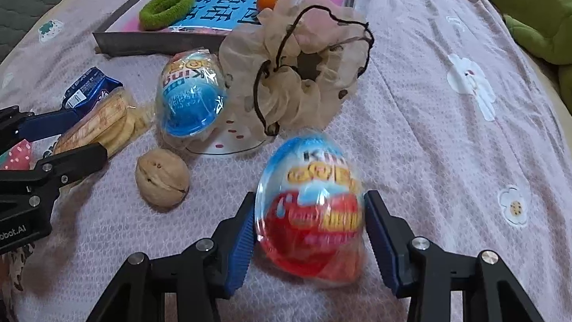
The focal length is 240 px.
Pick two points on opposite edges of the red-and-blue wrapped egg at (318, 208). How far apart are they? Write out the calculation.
Real size: about 4.8 cm
Edge pixels: (254, 208), (363, 208)
Size in the image = 363 - 254 = 109 px
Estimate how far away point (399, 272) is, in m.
0.066
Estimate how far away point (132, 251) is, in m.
0.097
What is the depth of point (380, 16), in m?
0.280
